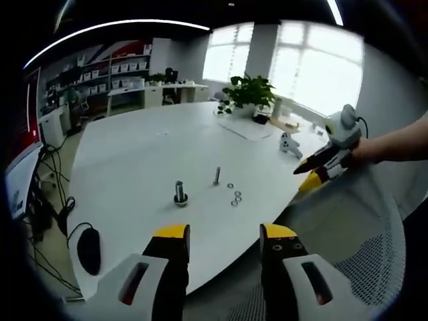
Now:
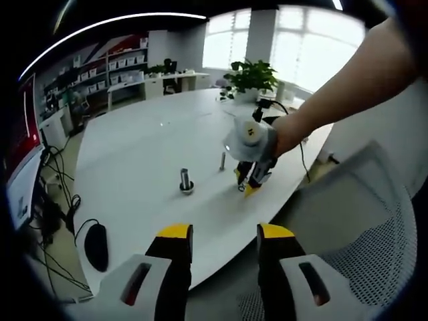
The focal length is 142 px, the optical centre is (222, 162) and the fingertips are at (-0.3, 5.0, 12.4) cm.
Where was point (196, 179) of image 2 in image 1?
[191, 192]
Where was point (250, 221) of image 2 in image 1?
[243, 233]
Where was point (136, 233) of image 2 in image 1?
[129, 239]
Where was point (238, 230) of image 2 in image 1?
[231, 241]
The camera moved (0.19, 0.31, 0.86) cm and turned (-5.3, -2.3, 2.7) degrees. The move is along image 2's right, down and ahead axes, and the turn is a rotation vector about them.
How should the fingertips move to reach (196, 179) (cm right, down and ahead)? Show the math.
Match in image 1: (191, 192)
Lens distortion: small
With the camera's turn undone = (191, 192) rotated by (5.3, 2.3, -2.7) degrees = (198, 180)
Parallax in x = 198 - 196 = 2 px, too small to triangulate
Depth by eye ≈ 37.5 cm
Right of the camera = (x - centre x) × depth / focal length = (196 - 222) × 37.5 / 142 = -6.9 cm
Down from the camera = (y - centre y) × depth / focal length = (179 - 162) × 37.5 / 142 = 4.5 cm
Offset = (right, down, depth) - fingertips = (-6.9, 4.5, 37.5) - (-0.3, 5.0, 12.4) = (-6.6, -0.5, 25.1) cm
Between the fingers? no
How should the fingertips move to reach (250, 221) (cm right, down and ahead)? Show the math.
Match in image 1: (243, 233)
Lens distortion: small
With the camera's turn undone = (243, 233) rotated by (5.3, 2.3, -2.7) degrees = (251, 217)
Parallax in y = 217 - 221 = -4 px, too small to triangulate
Depth by eye ≈ 29.2 cm
Right of the camera ≈ 6.2 cm
Down from the camera ≈ 13.1 cm
Offset = (right, down, depth) - fingertips = (6.2, 13.1, 29.2) - (-0.3, 5.0, 12.4) = (6.5, 8.1, 16.8) cm
Between the fingers? no
